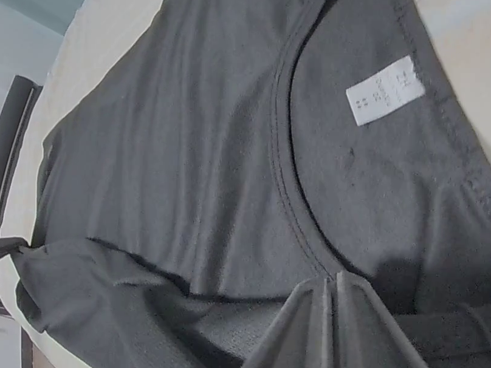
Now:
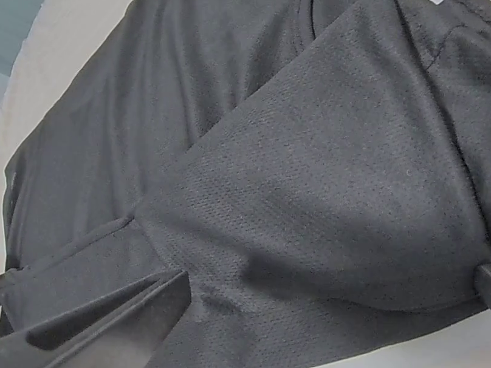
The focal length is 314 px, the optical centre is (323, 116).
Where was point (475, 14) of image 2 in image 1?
[442, 129]
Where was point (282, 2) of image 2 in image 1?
[269, 59]
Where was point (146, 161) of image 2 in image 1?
[146, 181]
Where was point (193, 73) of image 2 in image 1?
[190, 110]
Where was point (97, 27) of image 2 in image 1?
[133, 23]
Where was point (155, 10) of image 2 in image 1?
[175, 27]
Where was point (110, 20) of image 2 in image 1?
[143, 20]
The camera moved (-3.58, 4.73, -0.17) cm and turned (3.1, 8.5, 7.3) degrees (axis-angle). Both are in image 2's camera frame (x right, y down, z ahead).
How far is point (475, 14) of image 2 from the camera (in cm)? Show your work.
Match in image 1: (442, 129)
Lens distortion: too large to triangulate
Depth by eye ≈ 11.9 cm
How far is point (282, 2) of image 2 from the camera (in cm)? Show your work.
Match in image 1: (269, 59)
Lens distortion: too large to triangulate
Depth by eye ≈ 17.1 cm
